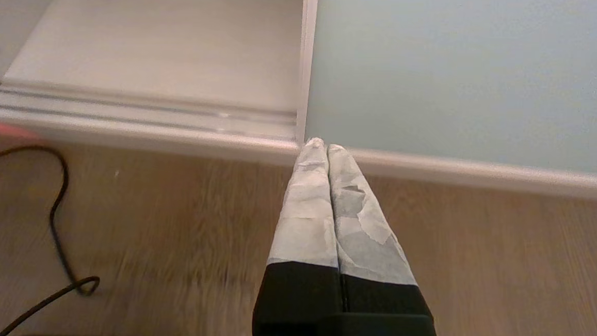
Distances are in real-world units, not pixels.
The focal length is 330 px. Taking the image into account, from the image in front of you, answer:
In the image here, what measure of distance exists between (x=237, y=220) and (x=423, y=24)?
52.1 centimetres

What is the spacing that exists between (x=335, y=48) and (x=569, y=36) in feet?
1.02

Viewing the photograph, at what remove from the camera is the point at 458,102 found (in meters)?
0.56

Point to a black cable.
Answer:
[52,217]

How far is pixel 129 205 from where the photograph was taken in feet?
2.42

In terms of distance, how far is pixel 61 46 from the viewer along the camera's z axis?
0.82 metres

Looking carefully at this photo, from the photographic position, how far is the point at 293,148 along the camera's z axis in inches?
29.17

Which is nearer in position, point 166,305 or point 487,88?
point 487,88

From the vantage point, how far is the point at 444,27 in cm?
43.3

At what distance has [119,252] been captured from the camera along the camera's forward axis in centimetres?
69.2

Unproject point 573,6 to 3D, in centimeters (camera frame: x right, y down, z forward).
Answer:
(33.5, -19.6, 40.6)

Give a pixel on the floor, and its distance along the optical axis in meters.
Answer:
(168, 226), 0.721 meters

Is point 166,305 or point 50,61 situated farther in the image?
point 50,61

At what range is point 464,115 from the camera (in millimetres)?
593

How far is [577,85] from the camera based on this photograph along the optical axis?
0.52m

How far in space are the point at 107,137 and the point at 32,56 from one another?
0.29 meters

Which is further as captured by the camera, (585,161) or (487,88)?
(585,161)

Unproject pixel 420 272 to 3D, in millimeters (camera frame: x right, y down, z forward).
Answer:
(259, 223, 706)

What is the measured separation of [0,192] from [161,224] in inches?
14.80
